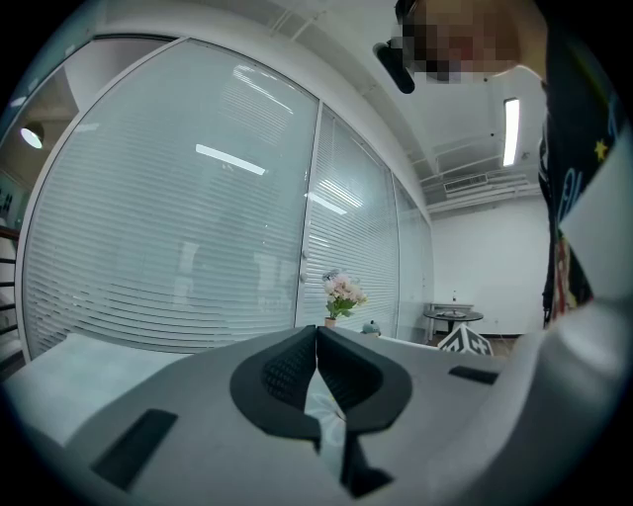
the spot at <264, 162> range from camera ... 551 mm
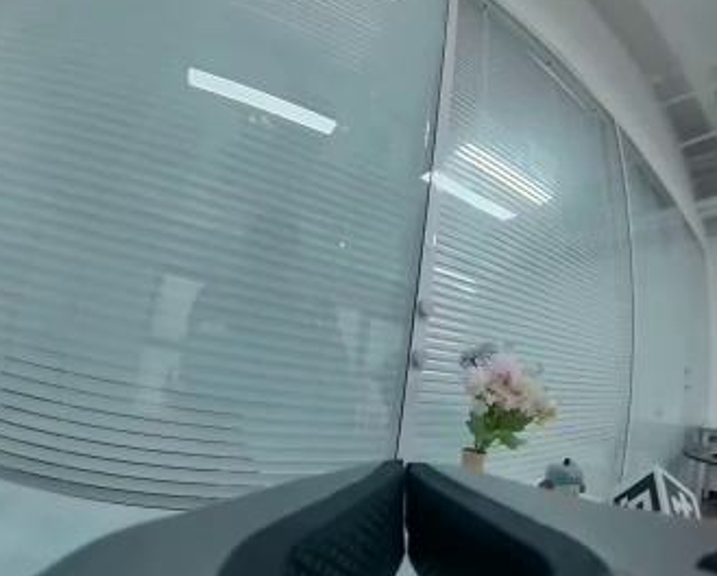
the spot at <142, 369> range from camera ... 431 mm
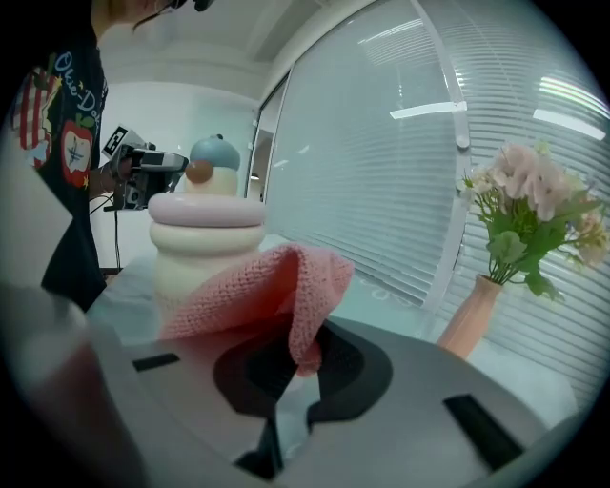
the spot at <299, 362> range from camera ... 64 mm
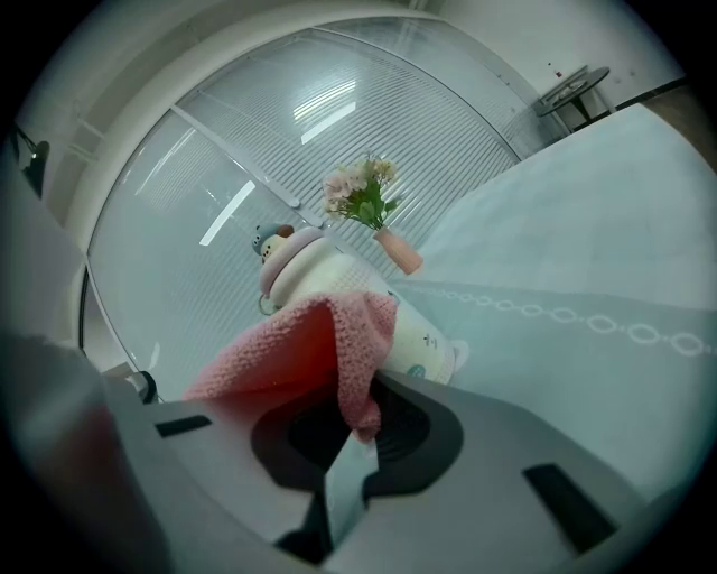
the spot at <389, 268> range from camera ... 537 mm
